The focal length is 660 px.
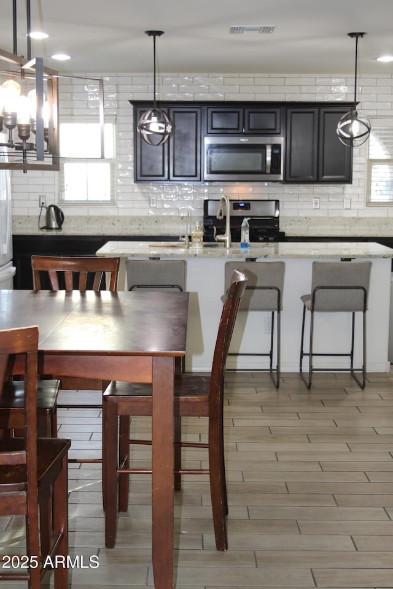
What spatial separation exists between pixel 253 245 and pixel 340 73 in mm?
2908

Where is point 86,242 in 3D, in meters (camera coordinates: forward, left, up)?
(6.85, 1.15, 0.55)

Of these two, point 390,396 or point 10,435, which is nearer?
point 10,435

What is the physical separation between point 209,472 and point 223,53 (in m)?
4.60

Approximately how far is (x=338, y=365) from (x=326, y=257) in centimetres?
85

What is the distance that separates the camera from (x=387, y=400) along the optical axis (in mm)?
4316

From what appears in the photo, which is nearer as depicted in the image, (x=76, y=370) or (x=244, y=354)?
(x=76, y=370)

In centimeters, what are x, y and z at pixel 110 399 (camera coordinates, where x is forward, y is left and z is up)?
(241, 31, -38)

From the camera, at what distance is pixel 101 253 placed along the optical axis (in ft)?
14.9

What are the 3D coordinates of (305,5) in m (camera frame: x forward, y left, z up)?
(4.49, -0.74, 1.97)

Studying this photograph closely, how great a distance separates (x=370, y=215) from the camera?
7441mm

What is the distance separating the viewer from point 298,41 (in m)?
5.57

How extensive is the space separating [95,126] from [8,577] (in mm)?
6265

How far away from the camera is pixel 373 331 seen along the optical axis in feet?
16.2

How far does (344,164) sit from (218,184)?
4.52ft

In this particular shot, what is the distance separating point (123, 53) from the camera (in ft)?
20.1

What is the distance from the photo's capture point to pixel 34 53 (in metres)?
6.14

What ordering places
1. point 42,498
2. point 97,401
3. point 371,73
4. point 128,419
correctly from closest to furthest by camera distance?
point 42,498
point 128,419
point 97,401
point 371,73

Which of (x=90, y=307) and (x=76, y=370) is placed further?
(x=90, y=307)

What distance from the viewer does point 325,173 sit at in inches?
277

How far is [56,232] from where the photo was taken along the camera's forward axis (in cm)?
708

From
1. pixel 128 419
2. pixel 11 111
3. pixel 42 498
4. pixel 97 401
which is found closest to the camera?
pixel 42 498

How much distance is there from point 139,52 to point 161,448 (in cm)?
480
